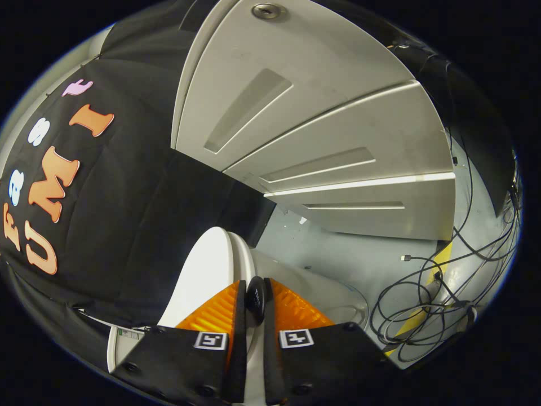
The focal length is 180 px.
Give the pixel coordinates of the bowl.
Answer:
(323, 293)

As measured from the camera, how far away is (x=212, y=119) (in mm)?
208

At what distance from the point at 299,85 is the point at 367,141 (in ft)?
0.280

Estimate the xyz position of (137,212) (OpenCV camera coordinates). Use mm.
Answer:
(-660, 50, 751)

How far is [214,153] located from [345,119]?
244mm

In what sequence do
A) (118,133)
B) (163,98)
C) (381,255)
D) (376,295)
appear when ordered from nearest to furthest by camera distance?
(376,295), (381,255), (118,133), (163,98)

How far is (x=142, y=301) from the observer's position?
2.603 feet

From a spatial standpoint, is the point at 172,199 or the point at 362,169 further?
the point at 172,199

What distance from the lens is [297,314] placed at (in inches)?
3.53

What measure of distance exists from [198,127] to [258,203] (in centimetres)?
91.1

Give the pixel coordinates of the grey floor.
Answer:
[338,248]

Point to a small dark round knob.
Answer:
(256, 298)

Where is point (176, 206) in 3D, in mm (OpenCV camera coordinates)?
(-482, 18, 866)

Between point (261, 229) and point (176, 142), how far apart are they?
934 millimetres

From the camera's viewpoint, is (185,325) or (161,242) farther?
(161,242)

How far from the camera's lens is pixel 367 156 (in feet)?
0.571

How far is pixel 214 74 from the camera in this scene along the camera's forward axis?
0.408 ft

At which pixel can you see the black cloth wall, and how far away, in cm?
(131, 215), 73.1 cm

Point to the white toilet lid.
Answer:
(202, 270)

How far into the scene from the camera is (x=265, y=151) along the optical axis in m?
0.249

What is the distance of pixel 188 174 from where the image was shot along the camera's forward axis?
0.880 m

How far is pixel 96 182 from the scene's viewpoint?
60.4 cm
